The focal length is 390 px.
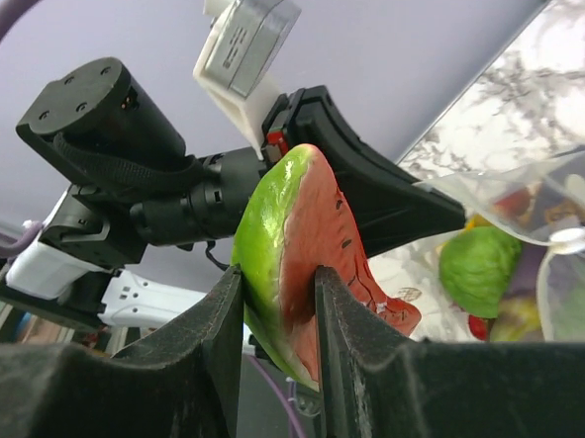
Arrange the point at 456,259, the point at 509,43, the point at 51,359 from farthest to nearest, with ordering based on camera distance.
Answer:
1. the point at 509,43
2. the point at 456,259
3. the point at 51,359

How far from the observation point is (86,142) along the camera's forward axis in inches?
7.86

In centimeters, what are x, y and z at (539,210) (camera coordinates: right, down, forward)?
(17.2, -0.6, 26.2)

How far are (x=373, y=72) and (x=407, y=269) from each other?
321 millimetres

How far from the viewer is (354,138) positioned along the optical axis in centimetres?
23.3

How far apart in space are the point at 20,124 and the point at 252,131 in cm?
12.3

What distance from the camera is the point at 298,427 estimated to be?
1.782 feet

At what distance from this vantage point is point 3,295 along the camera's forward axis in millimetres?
409

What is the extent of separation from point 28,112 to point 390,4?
20.97 inches

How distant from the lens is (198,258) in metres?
0.774

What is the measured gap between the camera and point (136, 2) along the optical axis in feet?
1.680

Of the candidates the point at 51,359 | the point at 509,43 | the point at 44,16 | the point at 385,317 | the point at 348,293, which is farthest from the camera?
the point at 509,43

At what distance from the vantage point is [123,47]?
0.541 metres

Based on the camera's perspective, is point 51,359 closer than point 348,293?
Yes

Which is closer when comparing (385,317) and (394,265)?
(385,317)

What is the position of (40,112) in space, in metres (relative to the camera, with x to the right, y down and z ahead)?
(-0.132, -0.056, 0.205)

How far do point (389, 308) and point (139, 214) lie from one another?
17.1 cm

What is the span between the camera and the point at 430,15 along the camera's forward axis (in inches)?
23.19

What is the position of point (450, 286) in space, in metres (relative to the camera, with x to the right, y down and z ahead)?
(0.133, 0.057, 0.321)

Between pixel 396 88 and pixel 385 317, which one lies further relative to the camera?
pixel 396 88

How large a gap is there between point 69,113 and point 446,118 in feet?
1.835

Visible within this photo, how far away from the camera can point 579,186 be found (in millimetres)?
265

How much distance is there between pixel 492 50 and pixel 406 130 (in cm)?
18.4
